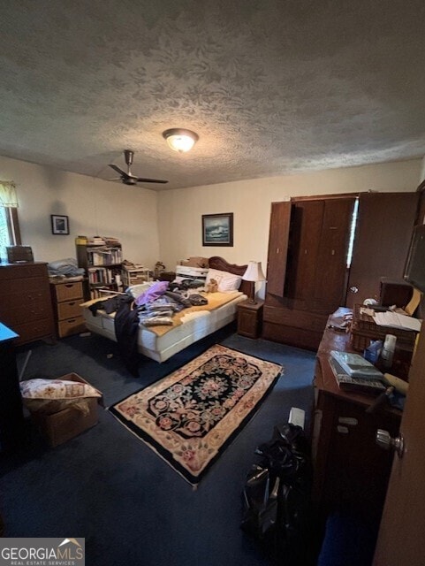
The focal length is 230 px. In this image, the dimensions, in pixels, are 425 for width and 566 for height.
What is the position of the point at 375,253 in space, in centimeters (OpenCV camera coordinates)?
(187, -34, 266)

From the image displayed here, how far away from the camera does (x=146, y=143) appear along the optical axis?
2.42 m

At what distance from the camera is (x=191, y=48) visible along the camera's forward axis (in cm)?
118

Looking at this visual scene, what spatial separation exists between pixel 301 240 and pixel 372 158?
1211mm

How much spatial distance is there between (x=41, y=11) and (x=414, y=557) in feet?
7.27

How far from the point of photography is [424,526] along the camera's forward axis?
0.50 meters

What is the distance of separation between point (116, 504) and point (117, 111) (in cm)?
265

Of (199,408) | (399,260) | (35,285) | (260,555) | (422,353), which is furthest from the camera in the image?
(35,285)

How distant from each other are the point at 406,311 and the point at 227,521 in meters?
1.82

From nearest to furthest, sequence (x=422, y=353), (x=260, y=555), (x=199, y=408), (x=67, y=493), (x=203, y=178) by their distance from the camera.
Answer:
(x=422, y=353), (x=260, y=555), (x=67, y=493), (x=199, y=408), (x=203, y=178)

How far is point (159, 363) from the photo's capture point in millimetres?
2643

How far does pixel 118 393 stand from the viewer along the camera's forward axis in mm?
2225

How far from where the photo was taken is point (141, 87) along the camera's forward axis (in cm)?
150

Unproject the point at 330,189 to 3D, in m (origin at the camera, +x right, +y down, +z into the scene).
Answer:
(1.67, -1.32, 3.28)

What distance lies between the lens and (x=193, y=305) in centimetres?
318

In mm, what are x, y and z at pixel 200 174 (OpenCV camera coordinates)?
(-195, -1705, 3641)

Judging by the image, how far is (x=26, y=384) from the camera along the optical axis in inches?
70.2

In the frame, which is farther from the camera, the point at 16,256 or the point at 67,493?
the point at 16,256

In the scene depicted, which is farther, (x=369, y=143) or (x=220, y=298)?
(x=220, y=298)

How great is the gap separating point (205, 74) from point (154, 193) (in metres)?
3.81

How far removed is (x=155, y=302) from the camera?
290cm

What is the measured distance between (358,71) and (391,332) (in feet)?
5.01

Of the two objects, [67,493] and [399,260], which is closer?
[67,493]
